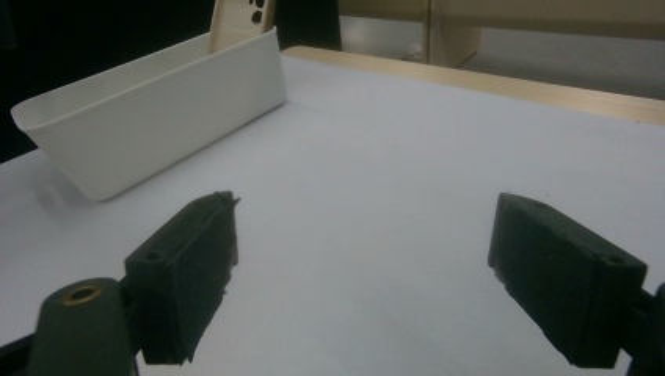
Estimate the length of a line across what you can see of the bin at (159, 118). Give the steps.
Physical span ≈ 26.1 cm
Edge pixels: (50, 158), (276, 40)
Apparent span = √((276 − 50)² + (158 − 40)²) = 255 px
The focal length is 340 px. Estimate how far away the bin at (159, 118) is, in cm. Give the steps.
Depth = focal length × physical span ÷ apparent span = 340 × 26.1 ÷ 255 = 34.8 cm
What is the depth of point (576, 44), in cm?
207.7
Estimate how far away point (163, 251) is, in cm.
6.6
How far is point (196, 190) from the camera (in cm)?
33.9
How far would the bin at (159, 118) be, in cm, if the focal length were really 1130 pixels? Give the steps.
Depth = focal length × physical span ÷ apparent span = 1130 × 26.1 ÷ 255 = 115.7 cm
